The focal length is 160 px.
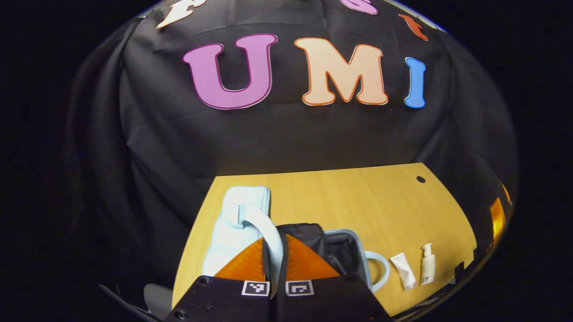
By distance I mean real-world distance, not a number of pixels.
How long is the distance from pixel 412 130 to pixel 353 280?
86.0 centimetres

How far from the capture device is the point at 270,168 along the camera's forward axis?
0.76 metres

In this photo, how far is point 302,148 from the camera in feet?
2.25

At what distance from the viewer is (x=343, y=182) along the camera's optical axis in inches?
25.67

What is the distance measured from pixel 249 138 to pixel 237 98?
0.641 feet

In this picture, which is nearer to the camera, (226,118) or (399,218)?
(399,218)

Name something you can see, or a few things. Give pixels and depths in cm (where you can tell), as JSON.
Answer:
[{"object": "tube", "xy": [404, 271]}, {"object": "table", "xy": [359, 202], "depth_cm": 54.6}, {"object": "suitcase", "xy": [233, 227]}]

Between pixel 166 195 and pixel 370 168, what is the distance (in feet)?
3.57

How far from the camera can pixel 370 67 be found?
0.45 m

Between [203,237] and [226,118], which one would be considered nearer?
[203,237]

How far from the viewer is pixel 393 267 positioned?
0.28 m

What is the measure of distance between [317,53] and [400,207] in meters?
0.70

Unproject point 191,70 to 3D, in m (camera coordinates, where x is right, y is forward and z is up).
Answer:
(-0.335, 0.423, 0.383)

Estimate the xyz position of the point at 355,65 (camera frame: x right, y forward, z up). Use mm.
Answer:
(254, 446, 396)

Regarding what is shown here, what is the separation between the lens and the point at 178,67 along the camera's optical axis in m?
0.41

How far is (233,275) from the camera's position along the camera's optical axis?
7.0 centimetres

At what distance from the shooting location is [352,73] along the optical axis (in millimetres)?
469
